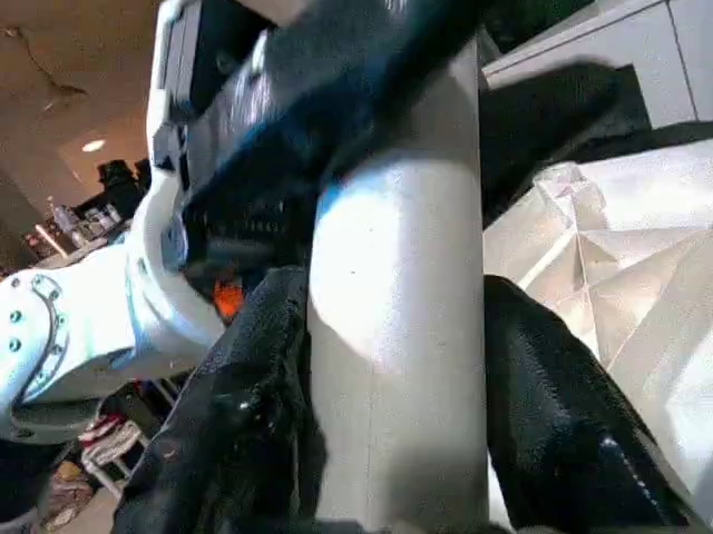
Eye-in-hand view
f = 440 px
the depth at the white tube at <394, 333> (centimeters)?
8.1 centimeters
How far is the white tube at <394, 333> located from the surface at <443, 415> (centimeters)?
1.7 centimeters
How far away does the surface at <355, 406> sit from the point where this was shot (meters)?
0.080 meters
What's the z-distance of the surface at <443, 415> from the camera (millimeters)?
80 millimeters
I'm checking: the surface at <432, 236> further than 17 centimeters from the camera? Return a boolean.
False
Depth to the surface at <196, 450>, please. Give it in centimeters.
6.2 centimeters
